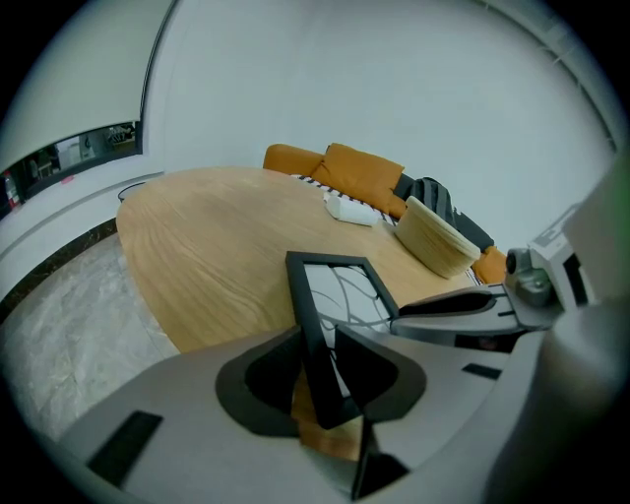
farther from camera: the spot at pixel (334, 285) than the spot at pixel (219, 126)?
No
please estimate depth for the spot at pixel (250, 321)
10.1cm
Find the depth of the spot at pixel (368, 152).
95.6cm
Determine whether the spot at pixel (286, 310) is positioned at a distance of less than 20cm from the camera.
Yes
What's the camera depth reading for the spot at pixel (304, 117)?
100.7cm
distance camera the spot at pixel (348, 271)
15.0cm
